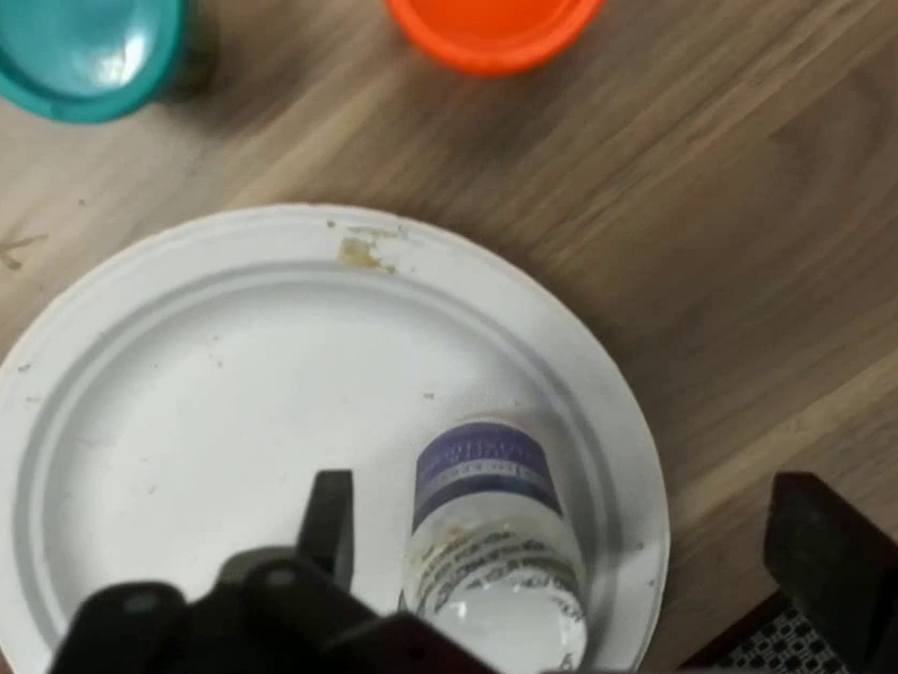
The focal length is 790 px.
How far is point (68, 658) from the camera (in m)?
0.096
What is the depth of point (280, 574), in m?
0.114
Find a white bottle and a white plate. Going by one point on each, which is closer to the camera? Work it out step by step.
White bottle: at (492, 552), depth: about 17.7 cm
White plate: at (209, 397), depth: about 24.7 cm
Comparison: 17.7 < 24.7
Answer: white bottle
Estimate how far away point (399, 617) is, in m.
0.098
